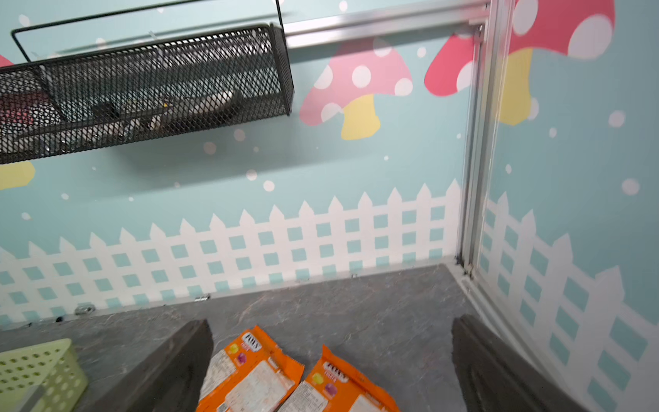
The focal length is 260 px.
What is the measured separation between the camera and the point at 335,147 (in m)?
0.48

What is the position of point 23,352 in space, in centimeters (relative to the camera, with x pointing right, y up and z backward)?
(-44.9, -20.0, -39.3)

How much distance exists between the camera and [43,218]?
49.9 centimetres

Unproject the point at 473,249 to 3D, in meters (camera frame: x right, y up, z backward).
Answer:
(0.302, -0.082, -0.547)

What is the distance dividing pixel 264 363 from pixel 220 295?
21.9cm

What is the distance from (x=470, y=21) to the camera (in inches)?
14.94

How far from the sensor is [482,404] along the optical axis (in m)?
0.08

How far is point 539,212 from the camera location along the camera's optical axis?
36.4 centimetres

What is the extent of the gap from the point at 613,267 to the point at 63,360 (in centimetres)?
69.3

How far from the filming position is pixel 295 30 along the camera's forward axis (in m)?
0.36

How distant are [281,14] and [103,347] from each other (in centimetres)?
61.4

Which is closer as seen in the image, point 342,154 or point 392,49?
point 392,49

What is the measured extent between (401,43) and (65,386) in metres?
0.69

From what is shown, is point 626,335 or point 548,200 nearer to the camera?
point 626,335

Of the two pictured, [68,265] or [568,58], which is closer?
[568,58]

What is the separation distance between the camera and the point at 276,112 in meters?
0.28

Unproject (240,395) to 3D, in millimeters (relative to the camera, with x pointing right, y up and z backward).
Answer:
(-120, -238, -364)

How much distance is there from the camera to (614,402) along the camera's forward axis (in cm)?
30.3

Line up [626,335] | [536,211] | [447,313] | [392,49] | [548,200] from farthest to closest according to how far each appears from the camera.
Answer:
[447,313], [392,49], [536,211], [548,200], [626,335]

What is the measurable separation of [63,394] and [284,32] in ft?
1.86

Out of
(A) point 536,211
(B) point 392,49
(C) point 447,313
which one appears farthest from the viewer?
(C) point 447,313

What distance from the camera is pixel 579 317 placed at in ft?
1.08

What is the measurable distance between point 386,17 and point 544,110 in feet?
0.81
